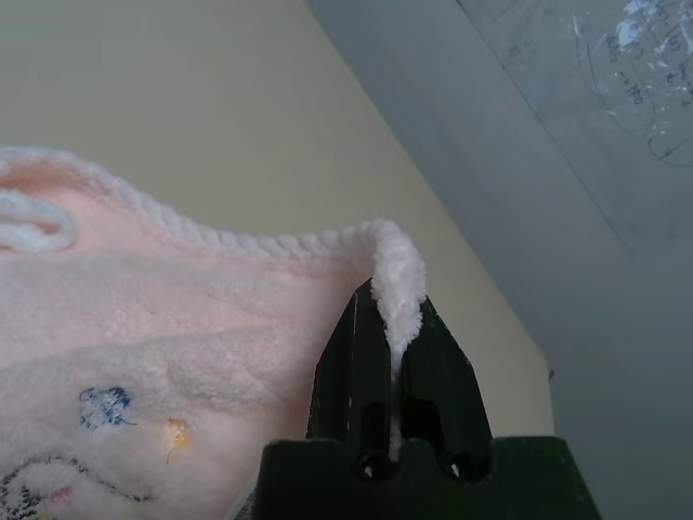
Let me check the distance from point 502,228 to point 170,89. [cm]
73.2 centimetres
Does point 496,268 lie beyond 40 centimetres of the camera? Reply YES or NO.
YES
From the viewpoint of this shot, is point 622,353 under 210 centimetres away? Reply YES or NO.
YES
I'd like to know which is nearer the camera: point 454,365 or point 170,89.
point 454,365
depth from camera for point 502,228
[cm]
91.1 centimetres
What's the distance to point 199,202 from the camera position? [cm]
33.4 centimetres
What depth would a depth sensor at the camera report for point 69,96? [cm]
28.2 centimetres
